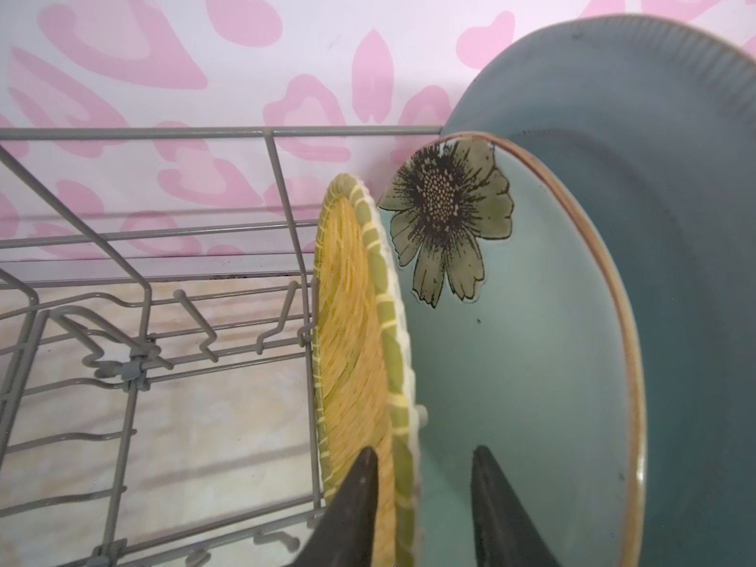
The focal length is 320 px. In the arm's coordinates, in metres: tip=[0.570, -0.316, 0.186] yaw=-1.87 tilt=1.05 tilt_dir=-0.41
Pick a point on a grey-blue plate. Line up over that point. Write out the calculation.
Grey-blue plate: at (710, 176)
Going straight down, the gripper lands at: (419, 467)
Gap right in the image ≈ 0.052 m
Gap up in the image ≈ 0.046 m
Image right, in the arm's axes = (cos(yaw), sin(yaw)) = (cos(-1.87), sin(-1.87)) = (-0.295, -0.956)
Image up, in the arm's axes = (-sin(yaw), cos(yaw)) = (0.956, -0.295)
Move = gap right × image right + gap up × image up = 0.052 × (-0.295, -0.956) + 0.046 × (0.956, -0.295) = (0.029, -0.063) m
Goal = tip + move = (0.570, -0.316) + (0.029, -0.063) = (0.599, -0.379) m
Length of the move = √(0.029² + (-0.063)²) = 0.069 m
Lined up to begin with (within 0.02 m)? 0.069 ≥ 0.02, so no
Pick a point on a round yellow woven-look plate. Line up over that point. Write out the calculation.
Round yellow woven-look plate: at (360, 339)
Going straight down, the gripper lands at: (419, 467)
Gap right in the image ≈ -0.022 m
Gap up in the image ≈ 0.058 m
Image right, in the arm's axes = (cos(yaw), sin(yaw)) = (cos(-1.87), sin(-1.87)) = (-0.295, -0.956)
Image up, in the arm's axes = (-sin(yaw), cos(yaw)) = (0.956, -0.295)
Move = gap right × image right + gap up × image up = -0.022 × (-0.295, -0.956) + 0.058 × (0.956, -0.295) = (0.062, 0.004) m
Goal = tip + move = (0.570, -0.316) + (0.062, 0.004) = (0.632, -0.312) m
Length of the move = √(0.062² + 0.004²) = 0.062 m
Lined up to begin with (within 0.02 m)? 0.062 ≥ 0.02, so no
